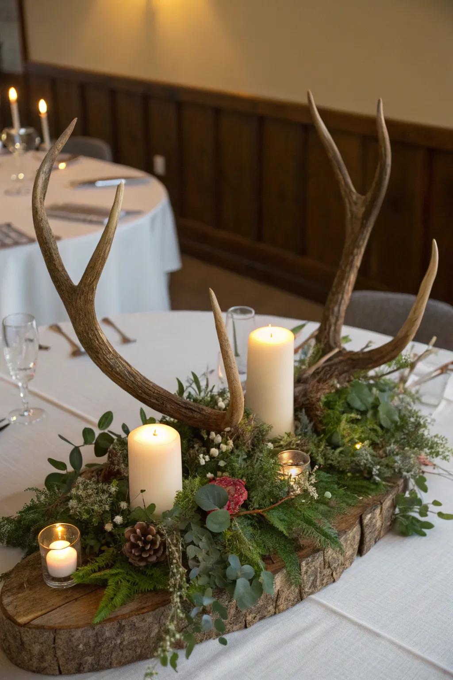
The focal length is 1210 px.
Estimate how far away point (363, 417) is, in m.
1.664
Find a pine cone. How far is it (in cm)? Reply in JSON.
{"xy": [144, 545], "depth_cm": 138.5}
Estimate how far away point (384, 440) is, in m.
1.645
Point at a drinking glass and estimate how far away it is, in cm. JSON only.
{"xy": [238, 339], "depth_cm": 185.4}
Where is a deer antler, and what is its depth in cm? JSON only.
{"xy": [346, 280], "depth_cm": 178.2}
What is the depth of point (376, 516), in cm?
152.6
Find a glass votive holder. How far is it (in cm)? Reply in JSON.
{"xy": [59, 554], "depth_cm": 136.8}
